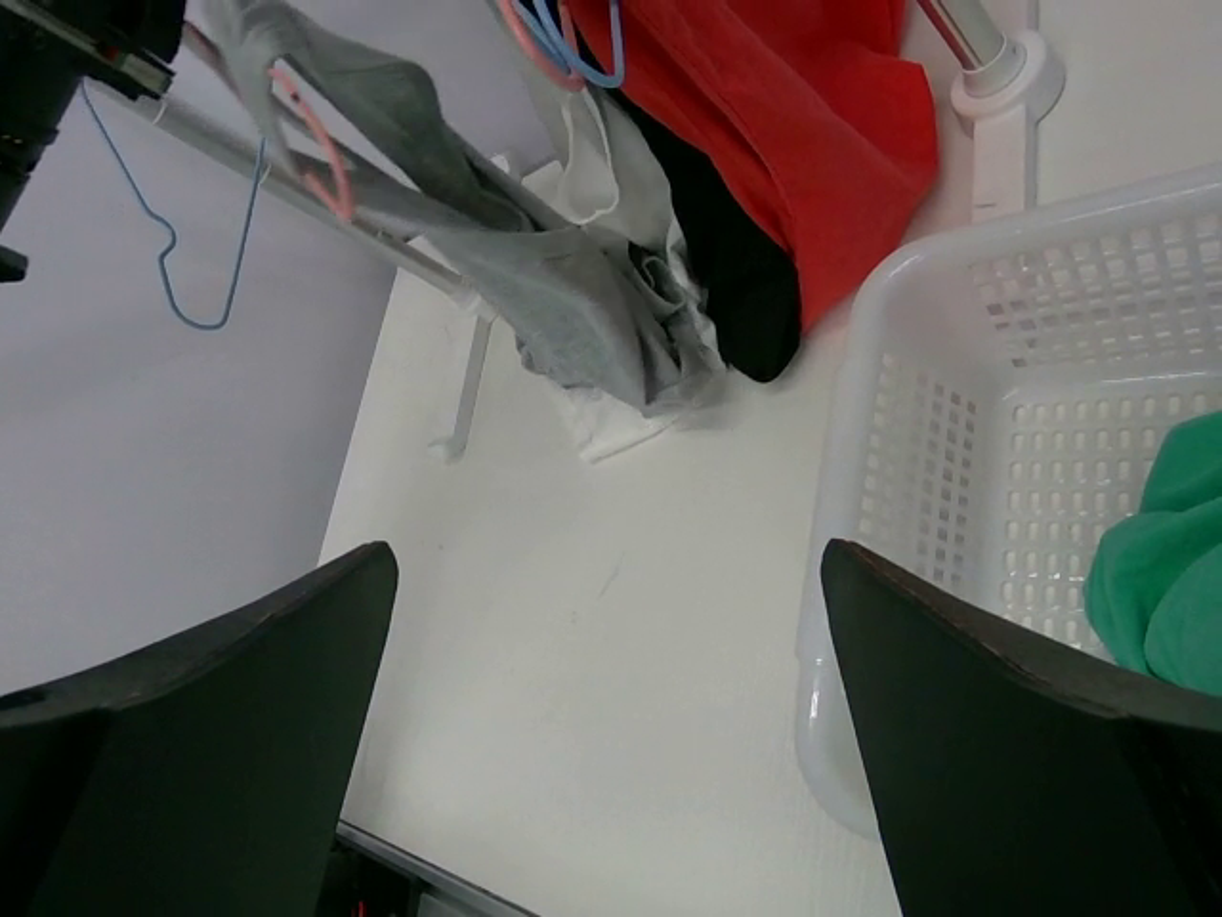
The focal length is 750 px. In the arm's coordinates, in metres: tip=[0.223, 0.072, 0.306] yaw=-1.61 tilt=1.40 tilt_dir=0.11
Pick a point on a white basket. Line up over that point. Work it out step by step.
White basket: pixel (1028, 348)
Where the gripper would land: (1033, 716)
Offset right in the image: about 0.045 m
Offset up in the image: about 0.173 m
Image right, in the arm's axes = (cos(yaw), sin(yaw)) = (cos(-1.61), sin(-1.61)) = (-0.039, -0.999)
Image up, in the arm's axes = (-sin(yaw), cos(yaw)) = (0.999, -0.039)
Move = offset right * image right + offset up * image up = 0.045 * (-0.039, -0.999) + 0.173 * (0.999, -0.039) = (0.171, -0.052) m
Goal = tip + move = (0.223, 0.072) + (0.171, -0.052) = (0.394, 0.020) m
Length of the move = sqrt(0.171^2 + (-0.052)^2) = 0.179 m
Lined up before moving (within 0.02 m)? 0.179 >= 0.02, so no
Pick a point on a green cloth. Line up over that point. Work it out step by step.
Green cloth: pixel (1156, 572)
Where the gripper would land: (1033, 716)
Offset right in the image: about 0.069 m
Offset up in the image: about 0.041 m
Image right, in the arm's axes = (cos(yaw), sin(yaw)) = (cos(-1.61), sin(-1.61)) = (-0.039, -0.999)
Image up, in the arm's axes = (-sin(yaw), cos(yaw)) = (0.999, -0.039)
Move = offset right * image right + offset up * image up = 0.069 * (-0.039, -0.999) + 0.041 * (0.999, -0.039) = (0.038, -0.071) m
Goal = tip + move = (0.223, 0.072) + (0.038, -0.071) = (0.261, 0.001) m
Length of the move = sqrt(0.038^2 + (-0.071)^2) = 0.081 m
Lined up before moving (within 0.02 m)? 0.081 >= 0.02, so no
